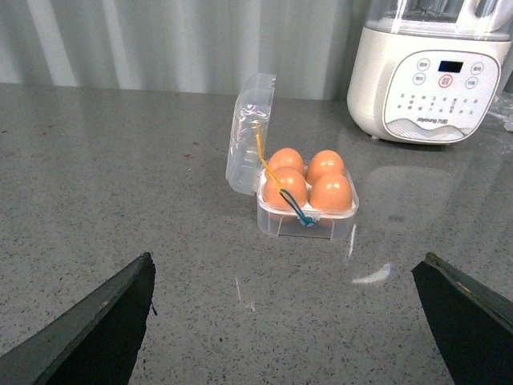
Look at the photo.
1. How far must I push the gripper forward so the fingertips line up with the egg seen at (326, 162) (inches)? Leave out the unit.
8.9
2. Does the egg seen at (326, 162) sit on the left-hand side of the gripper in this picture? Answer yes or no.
No.
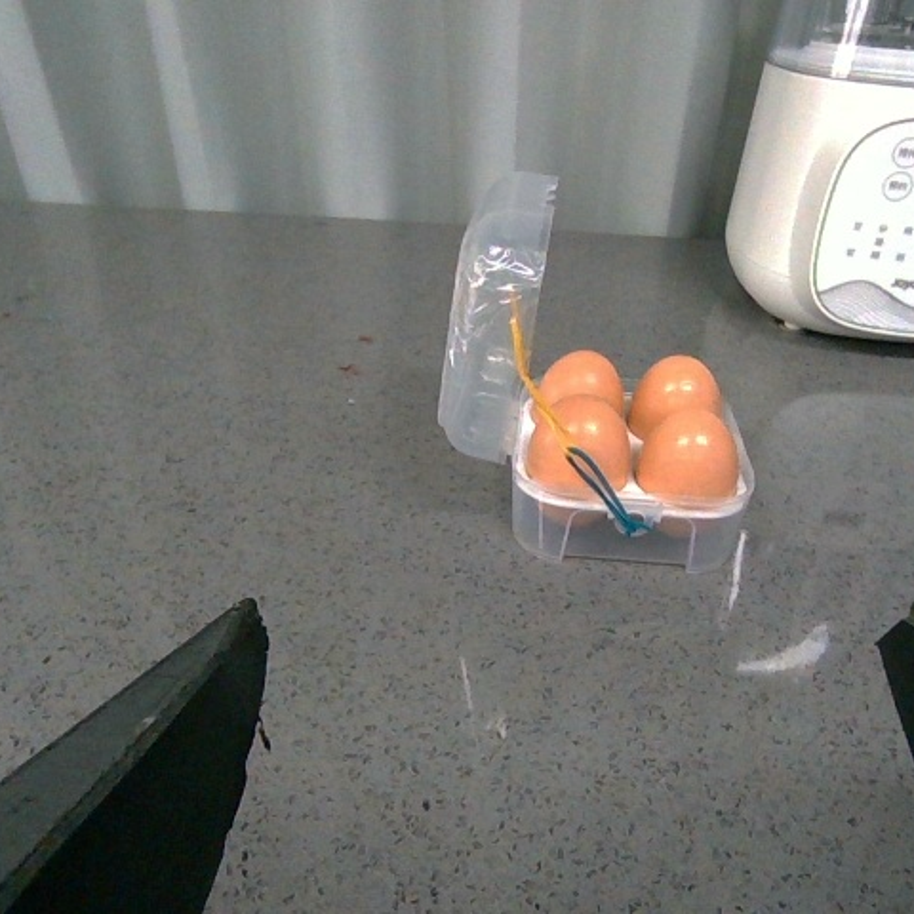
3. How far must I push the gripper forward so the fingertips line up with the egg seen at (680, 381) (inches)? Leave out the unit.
9.0
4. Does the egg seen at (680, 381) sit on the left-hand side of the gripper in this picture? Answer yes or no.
No.
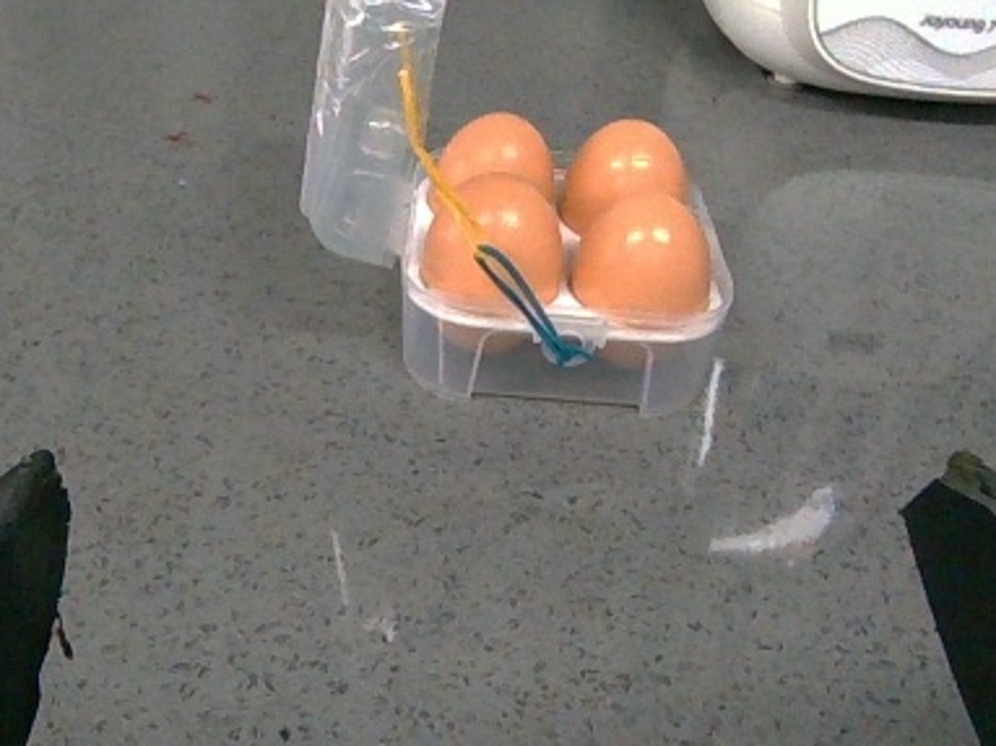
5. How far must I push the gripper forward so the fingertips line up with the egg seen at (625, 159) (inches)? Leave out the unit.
8.9
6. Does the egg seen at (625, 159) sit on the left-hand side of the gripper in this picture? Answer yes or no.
No.
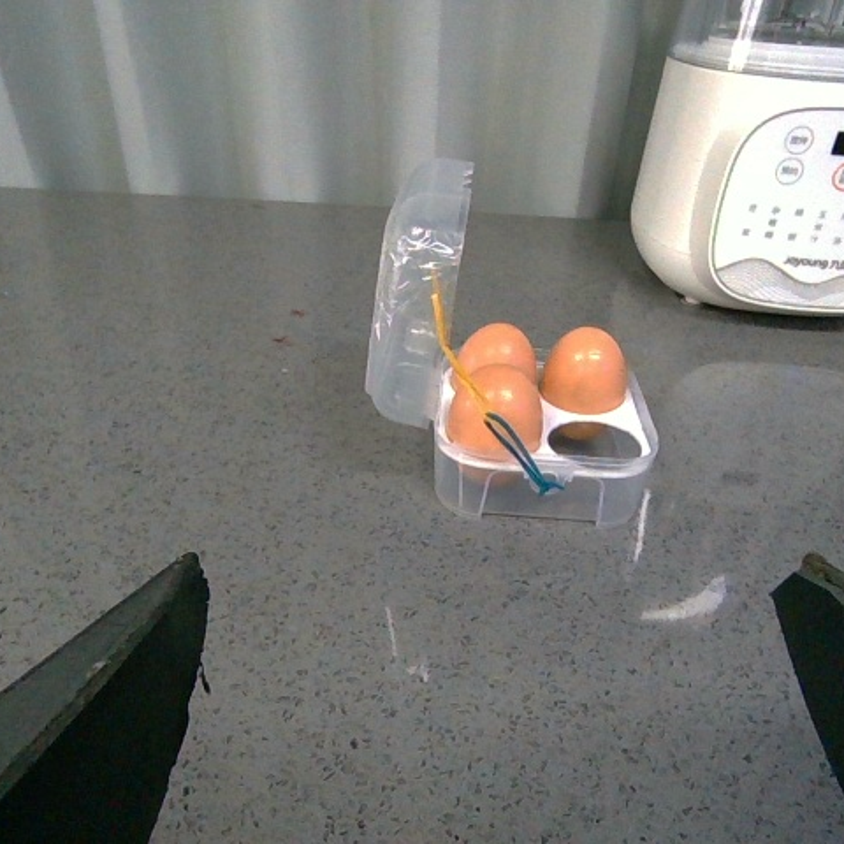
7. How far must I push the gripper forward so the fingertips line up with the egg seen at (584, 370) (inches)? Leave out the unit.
8.6
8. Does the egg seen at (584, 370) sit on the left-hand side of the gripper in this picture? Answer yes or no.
No.
